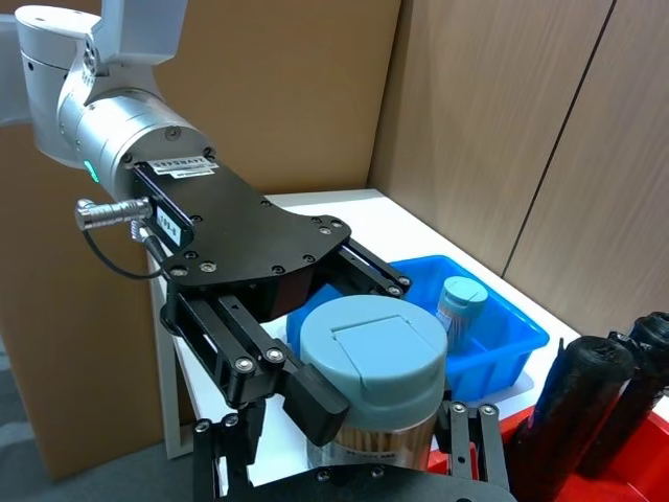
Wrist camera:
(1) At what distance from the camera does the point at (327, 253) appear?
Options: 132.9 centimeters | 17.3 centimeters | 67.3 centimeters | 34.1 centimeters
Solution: 17.3 centimeters
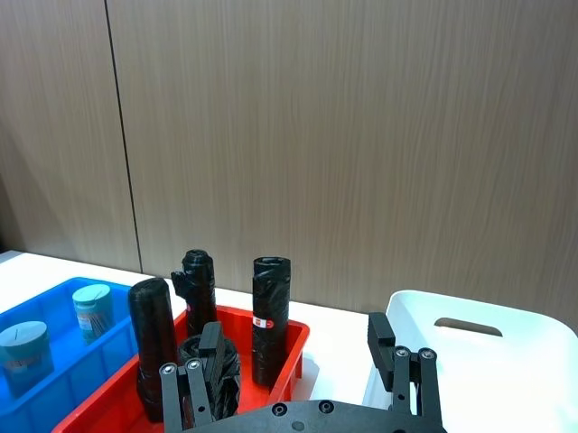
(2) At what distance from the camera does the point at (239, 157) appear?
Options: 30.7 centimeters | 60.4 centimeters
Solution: 60.4 centimeters
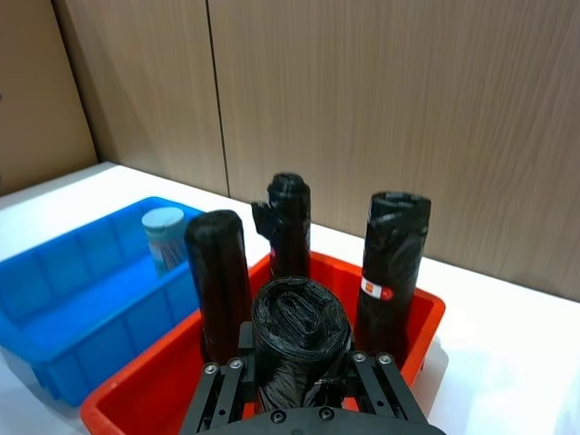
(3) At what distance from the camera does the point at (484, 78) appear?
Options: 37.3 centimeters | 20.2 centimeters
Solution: 37.3 centimeters
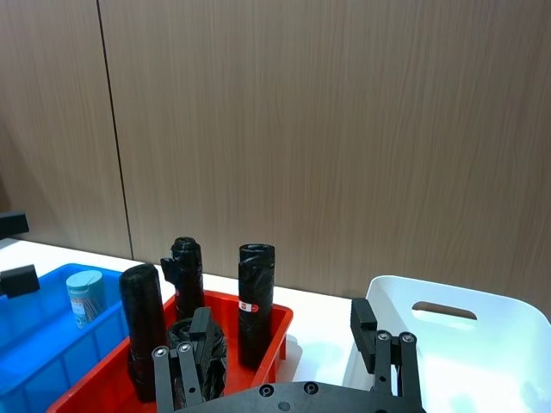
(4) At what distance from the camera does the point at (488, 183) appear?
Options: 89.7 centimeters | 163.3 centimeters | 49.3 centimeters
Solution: 49.3 centimeters
